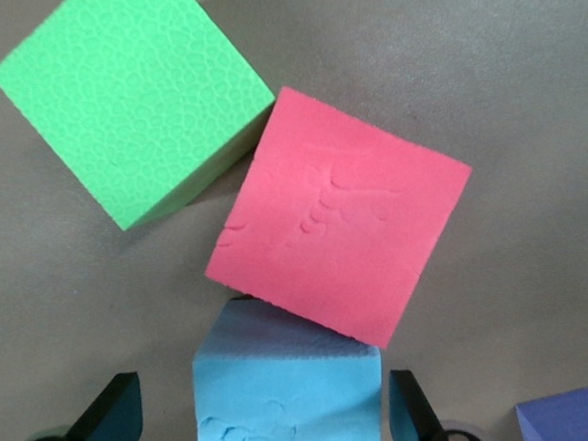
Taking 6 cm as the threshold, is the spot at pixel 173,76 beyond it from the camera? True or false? true
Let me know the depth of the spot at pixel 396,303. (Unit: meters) 0.135 m
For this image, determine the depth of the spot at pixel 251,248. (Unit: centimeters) 13.4 cm
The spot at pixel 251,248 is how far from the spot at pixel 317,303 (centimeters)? 2.6 cm
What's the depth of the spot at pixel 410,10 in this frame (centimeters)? 17.8 cm
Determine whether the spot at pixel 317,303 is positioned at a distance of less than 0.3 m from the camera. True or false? true
